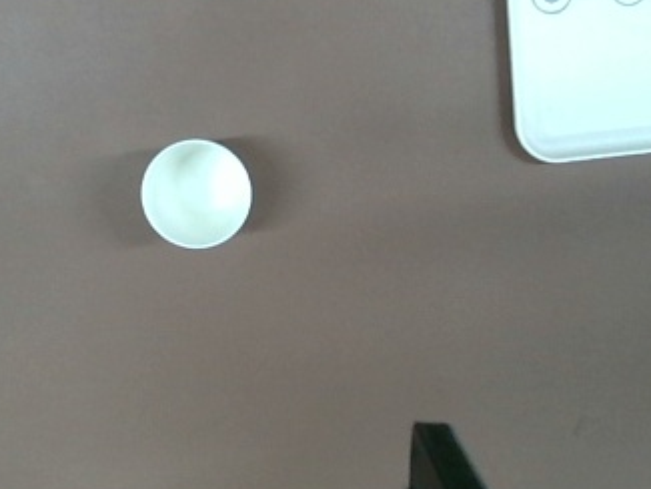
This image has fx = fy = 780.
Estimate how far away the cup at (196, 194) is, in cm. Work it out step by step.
Real size ≈ 8.4 cm
Edges: (196, 139), (196, 247)
Size in the image = 247 - 139 = 108 px
Depth = focal length · real size / size in the image = 780 · 8.4 / 108 = 60.7 cm
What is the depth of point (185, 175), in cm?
61.6
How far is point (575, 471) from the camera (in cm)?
65.8
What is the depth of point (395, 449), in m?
0.656
